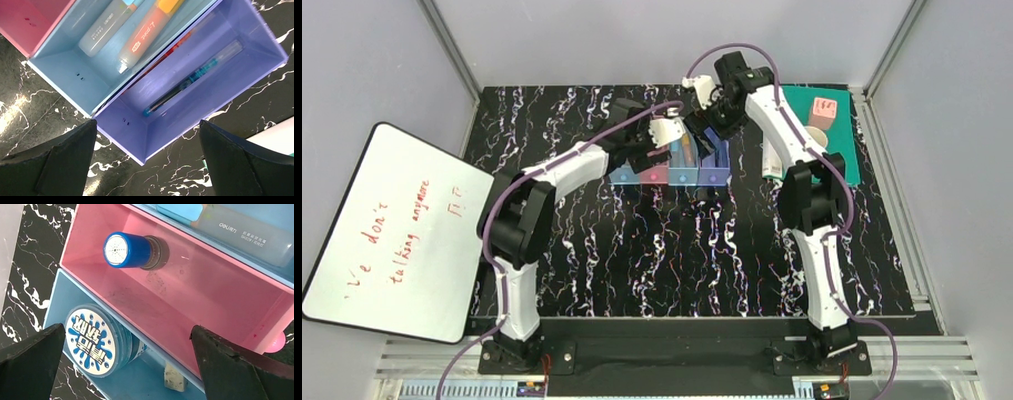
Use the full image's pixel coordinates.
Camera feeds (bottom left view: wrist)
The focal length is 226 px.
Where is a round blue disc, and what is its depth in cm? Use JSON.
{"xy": [90, 341], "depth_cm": 19.0}
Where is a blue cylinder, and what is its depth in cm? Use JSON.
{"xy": [131, 250], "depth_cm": 16.7}
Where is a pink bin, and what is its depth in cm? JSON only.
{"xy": [234, 294], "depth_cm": 18.9}
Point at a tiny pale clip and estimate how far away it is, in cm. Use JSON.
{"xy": [174, 377], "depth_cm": 21.6}
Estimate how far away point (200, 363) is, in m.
0.14
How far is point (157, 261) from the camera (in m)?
0.20
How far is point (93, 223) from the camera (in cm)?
20.2
